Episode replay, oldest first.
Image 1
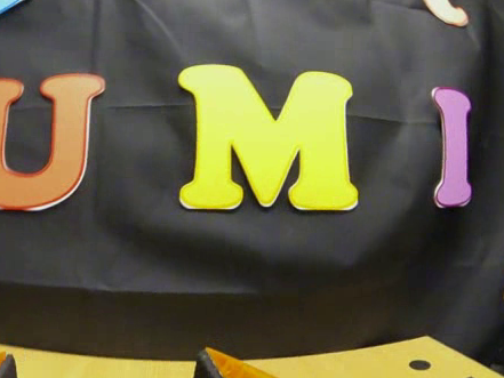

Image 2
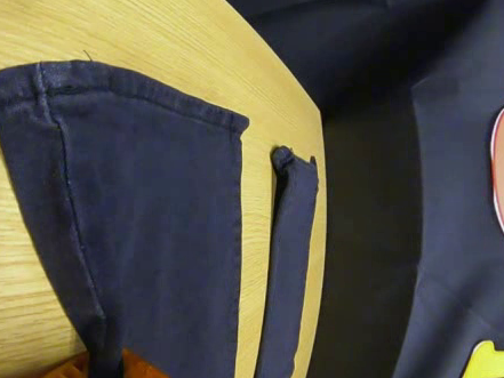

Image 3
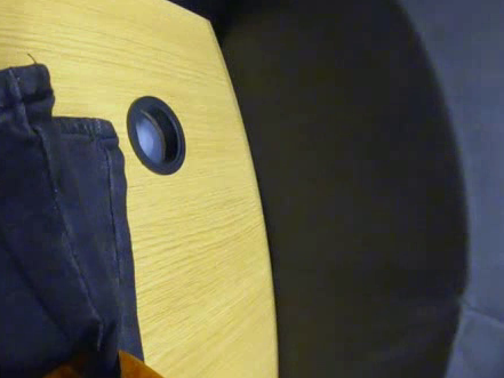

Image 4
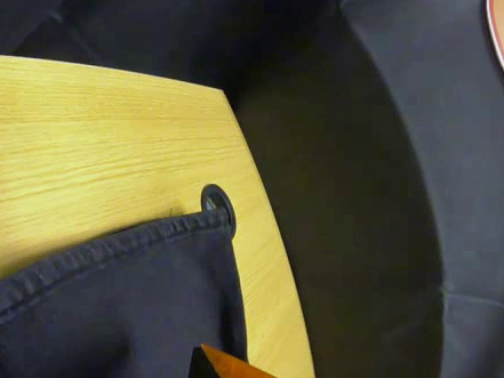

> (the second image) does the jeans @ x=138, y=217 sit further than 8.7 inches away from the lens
Nope.
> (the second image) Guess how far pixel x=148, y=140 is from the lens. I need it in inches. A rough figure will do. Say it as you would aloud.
Seven inches.
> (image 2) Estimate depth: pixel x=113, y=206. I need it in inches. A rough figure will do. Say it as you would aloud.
Six inches.
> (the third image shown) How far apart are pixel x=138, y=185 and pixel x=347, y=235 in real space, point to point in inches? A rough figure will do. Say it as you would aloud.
Seven inches.
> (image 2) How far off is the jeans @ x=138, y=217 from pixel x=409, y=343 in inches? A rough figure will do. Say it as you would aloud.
Twenty-three inches.
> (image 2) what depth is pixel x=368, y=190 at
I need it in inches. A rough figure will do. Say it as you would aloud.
Twenty-five inches.
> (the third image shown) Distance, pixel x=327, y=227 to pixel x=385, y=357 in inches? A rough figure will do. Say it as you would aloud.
Six inches.
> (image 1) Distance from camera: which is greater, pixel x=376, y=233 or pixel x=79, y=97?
Pixel x=376, y=233.
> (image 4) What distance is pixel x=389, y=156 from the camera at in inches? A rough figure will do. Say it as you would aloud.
Thirteen inches.
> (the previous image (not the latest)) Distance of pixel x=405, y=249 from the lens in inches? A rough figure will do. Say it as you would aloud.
Ten inches.
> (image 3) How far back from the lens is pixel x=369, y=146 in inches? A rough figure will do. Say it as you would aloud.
Ten inches.
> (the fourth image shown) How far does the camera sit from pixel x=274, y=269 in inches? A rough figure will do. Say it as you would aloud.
Fifteen inches.
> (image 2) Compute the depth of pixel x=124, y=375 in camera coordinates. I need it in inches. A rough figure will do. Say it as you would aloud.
Five inches.
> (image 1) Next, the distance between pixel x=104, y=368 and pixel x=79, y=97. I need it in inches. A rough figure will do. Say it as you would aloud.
Twenty-one inches.
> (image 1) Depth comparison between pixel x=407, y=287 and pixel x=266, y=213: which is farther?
Pixel x=407, y=287.
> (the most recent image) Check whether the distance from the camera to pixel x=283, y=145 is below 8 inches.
Nope.
